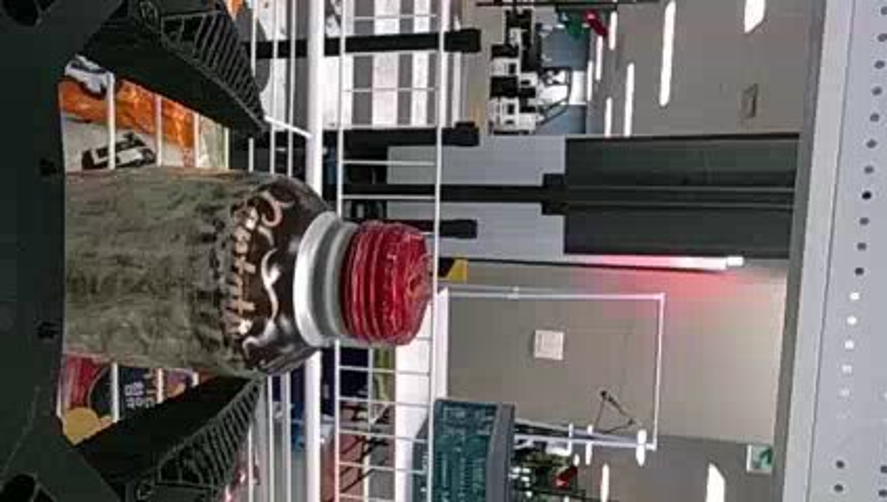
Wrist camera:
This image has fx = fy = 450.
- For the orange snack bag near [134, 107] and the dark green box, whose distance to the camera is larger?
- Of the orange snack bag near [134, 107] and the dark green box, the more remote from the camera is the dark green box.
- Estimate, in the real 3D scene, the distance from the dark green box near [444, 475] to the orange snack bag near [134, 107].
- As the crow flies, the dark green box near [444, 475] to the orange snack bag near [134, 107] is 1112 mm.
